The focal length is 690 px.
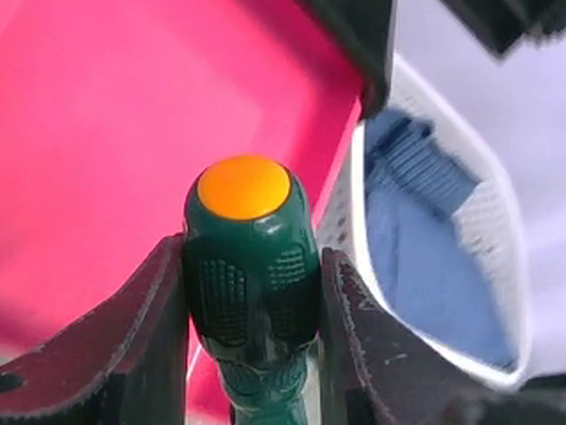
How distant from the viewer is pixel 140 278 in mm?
118

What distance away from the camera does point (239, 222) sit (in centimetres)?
12.3

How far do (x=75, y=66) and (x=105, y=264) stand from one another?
77 mm

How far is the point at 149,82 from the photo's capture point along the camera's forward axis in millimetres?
281

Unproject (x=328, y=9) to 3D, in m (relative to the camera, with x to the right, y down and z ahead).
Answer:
(0.019, -0.085, 0.286)

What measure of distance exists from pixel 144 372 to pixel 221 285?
0.147 ft

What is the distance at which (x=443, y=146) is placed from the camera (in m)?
0.694

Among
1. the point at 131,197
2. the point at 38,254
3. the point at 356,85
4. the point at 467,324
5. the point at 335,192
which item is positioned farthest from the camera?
the point at 467,324

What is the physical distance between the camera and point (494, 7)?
342 millimetres

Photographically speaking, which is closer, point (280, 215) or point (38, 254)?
point (280, 215)

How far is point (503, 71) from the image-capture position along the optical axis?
783 millimetres

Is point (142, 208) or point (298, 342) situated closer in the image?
point (298, 342)

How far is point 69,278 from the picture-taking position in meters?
0.259

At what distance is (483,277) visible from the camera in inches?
28.40

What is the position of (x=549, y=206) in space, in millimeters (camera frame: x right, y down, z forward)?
(333, -8, 861)

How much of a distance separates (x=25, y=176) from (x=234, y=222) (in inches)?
5.73

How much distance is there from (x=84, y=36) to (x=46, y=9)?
1.7cm

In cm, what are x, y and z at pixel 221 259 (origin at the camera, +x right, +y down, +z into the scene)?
(-1.1, 0.8, 12.6)

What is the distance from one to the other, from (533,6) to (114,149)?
0.213 meters

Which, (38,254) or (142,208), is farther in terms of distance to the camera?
(142,208)

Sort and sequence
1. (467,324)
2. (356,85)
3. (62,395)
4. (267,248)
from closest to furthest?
(62,395), (267,248), (356,85), (467,324)

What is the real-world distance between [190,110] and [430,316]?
15.28 inches

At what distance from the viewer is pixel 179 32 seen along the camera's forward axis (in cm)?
28.9
